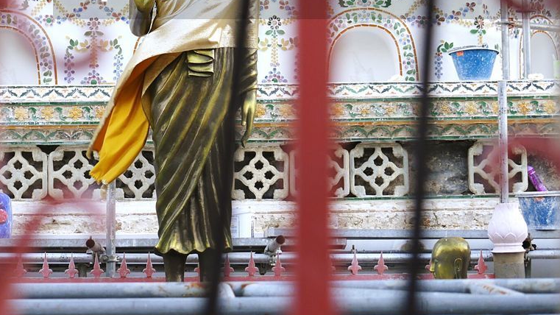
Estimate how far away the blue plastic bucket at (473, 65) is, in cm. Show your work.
Edges: (448, 53), (498, 53)
Real span ≈ 28.0 cm
Span in the image = 498 - 448 = 50 px
Focal length ≈ 2720 px
Depth = focal length × real span / span in the image = 2720 × 28.0 / 50 = 1523.2 cm
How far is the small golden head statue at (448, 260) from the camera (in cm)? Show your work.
Edges: (450, 236), (450, 279)
Real span ≈ 13.1 cm
Span in the image = 279 - 236 = 43 px
Depth = focal length × real span / span in the image = 2720 × 13.1 / 43 = 828.7 cm
